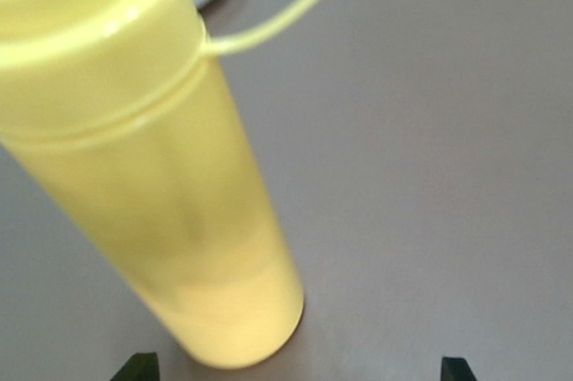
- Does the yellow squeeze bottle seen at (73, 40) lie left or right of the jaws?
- That's left.
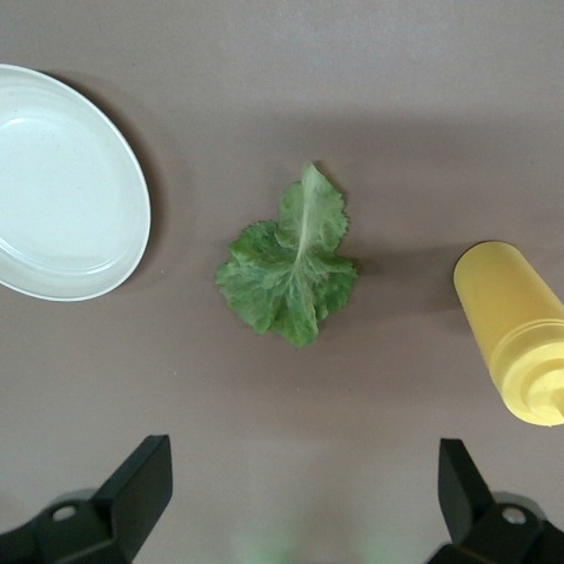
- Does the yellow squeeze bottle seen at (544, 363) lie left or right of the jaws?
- That's right.
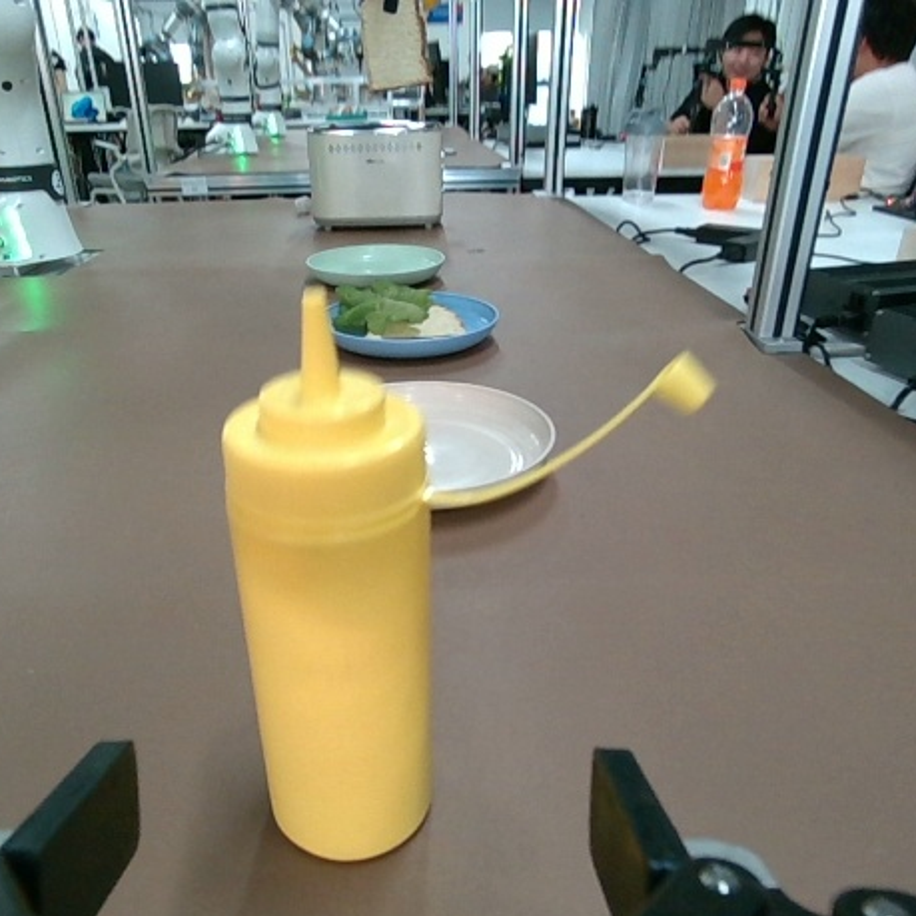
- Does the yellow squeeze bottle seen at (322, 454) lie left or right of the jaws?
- That's left.
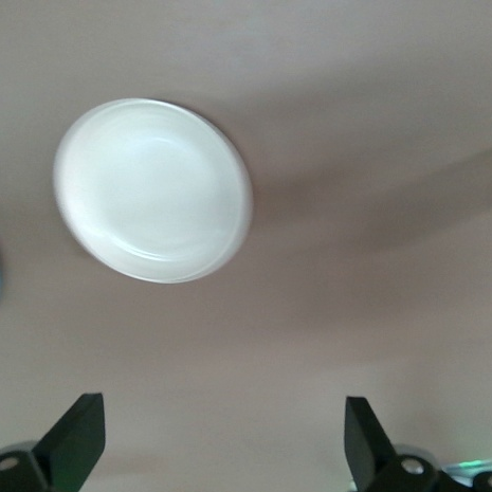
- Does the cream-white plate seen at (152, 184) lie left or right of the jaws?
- That's left.
